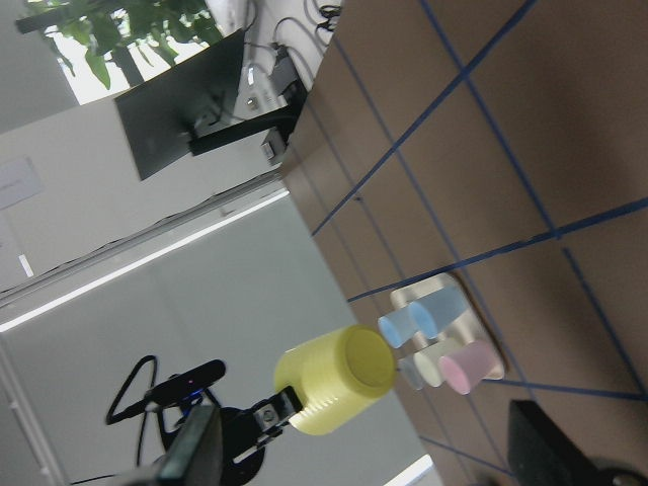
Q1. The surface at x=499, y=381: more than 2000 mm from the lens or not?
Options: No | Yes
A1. No

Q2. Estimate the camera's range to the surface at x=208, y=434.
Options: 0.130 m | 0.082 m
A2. 0.130 m

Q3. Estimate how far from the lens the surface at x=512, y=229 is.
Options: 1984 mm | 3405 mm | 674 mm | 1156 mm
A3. 674 mm

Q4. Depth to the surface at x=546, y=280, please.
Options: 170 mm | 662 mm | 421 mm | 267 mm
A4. 662 mm

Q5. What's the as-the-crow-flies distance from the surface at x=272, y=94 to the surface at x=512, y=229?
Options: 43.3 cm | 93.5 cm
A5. 93.5 cm

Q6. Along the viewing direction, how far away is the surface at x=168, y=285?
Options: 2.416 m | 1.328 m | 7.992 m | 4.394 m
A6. 2.416 m

